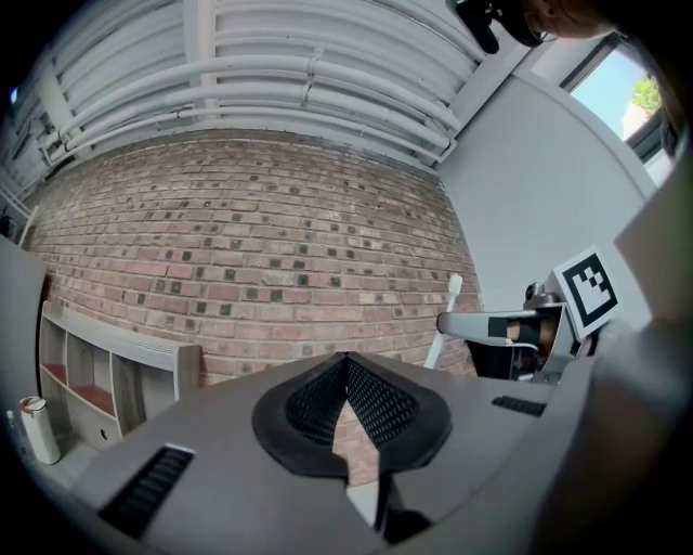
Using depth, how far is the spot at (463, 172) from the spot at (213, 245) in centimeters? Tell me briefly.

I get 163.2 cm.

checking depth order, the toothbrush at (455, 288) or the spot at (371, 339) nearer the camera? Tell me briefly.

The toothbrush at (455, 288) is the nearer one.

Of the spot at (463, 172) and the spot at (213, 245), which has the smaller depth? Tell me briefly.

I'd say the spot at (213, 245).

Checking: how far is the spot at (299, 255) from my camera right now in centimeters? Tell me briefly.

Roughly 58.2 cm from the viewpoint.

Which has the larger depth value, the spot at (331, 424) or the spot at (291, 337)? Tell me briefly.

The spot at (291, 337), by depth.

